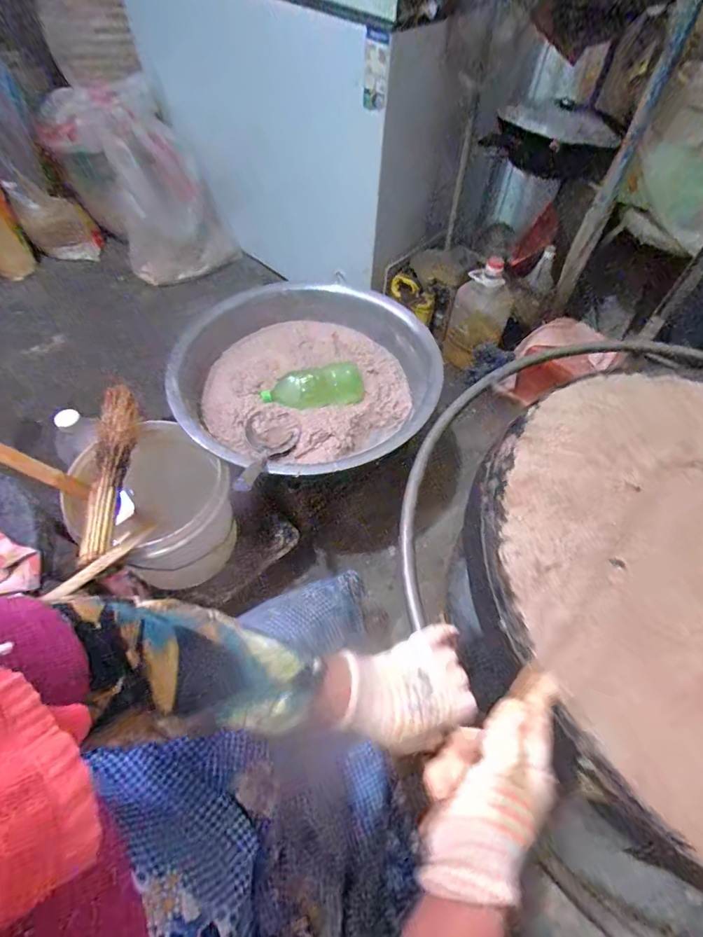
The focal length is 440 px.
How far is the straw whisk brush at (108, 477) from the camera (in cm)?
75.9
